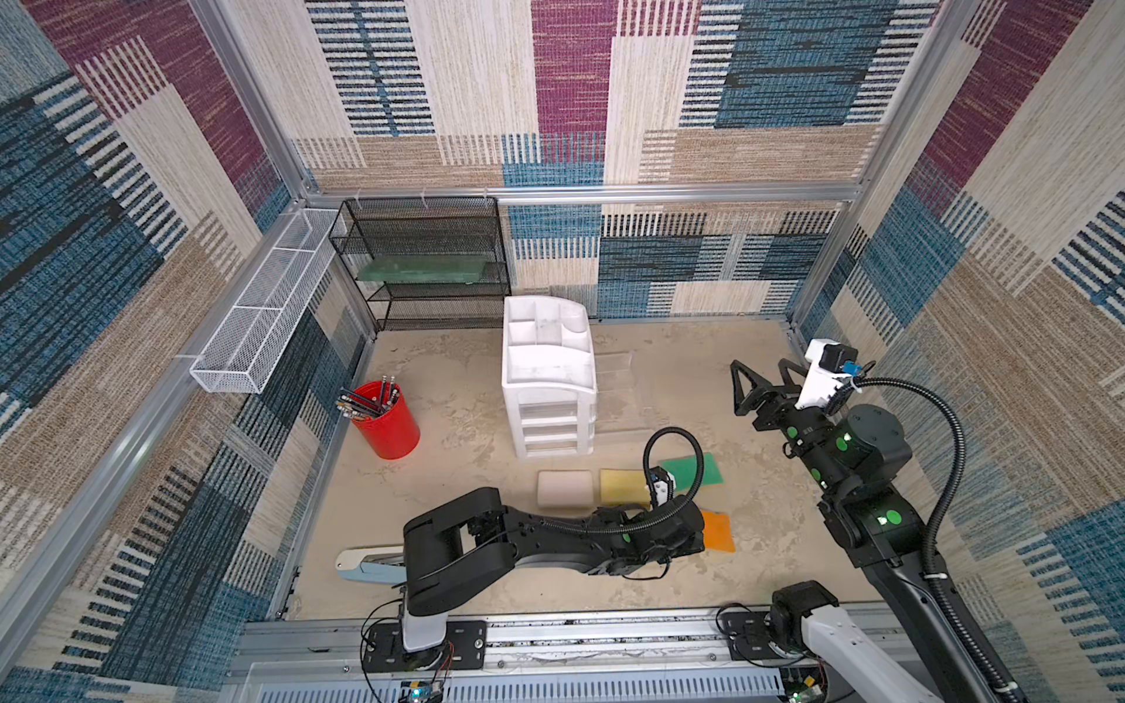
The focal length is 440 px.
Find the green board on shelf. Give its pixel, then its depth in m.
(469, 271), 0.951 m
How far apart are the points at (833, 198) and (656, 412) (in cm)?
62.9
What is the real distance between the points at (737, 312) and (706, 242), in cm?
26.9
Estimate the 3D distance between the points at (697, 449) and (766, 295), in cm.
73.9
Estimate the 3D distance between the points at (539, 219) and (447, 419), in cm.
51.6
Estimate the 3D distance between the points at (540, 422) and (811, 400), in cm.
47.2
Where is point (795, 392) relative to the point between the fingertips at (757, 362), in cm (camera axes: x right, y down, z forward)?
1.0, 3.9, -9.3
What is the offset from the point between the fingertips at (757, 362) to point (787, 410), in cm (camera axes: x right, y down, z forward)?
0.4, 6.3, -8.2
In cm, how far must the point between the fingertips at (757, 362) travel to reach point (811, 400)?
10.4
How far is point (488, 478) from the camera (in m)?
0.948
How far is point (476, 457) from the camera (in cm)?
97.7
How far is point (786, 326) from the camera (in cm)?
124.8
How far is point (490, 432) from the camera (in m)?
1.018
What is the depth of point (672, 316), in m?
1.275
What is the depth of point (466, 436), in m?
1.013
